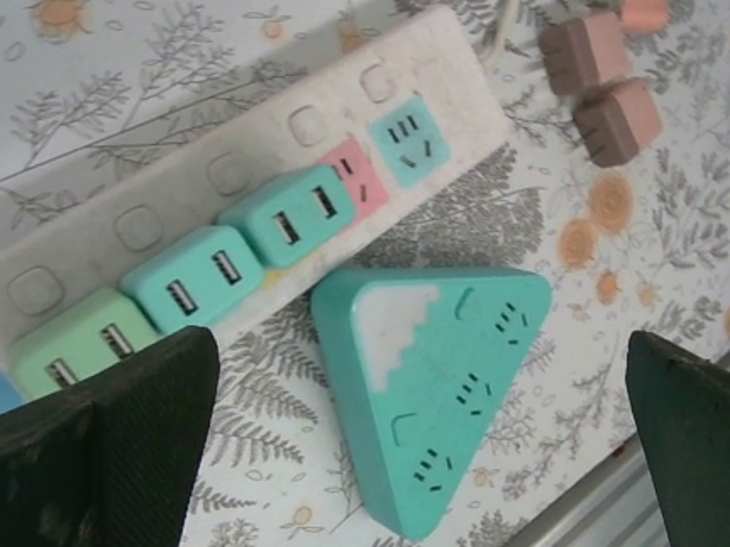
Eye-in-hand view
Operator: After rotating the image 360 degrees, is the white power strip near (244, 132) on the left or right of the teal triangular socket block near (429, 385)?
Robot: left
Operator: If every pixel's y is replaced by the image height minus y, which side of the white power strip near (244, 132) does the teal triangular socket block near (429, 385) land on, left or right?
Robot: right
